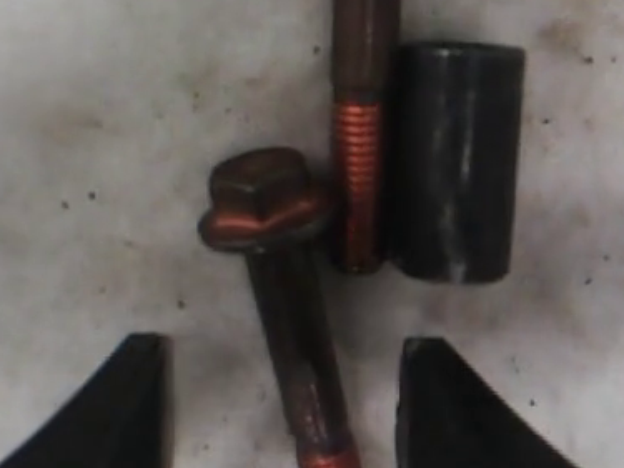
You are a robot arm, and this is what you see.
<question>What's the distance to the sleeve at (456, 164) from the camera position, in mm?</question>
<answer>~115 mm</answer>
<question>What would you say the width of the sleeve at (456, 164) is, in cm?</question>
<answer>~1.8 cm</answer>
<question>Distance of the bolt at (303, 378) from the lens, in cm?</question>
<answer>~12.5 cm</answer>
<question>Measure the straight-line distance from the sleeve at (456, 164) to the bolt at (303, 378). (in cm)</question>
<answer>~4.0 cm</answer>
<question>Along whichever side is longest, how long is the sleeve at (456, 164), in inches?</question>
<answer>~1.3 in</answer>
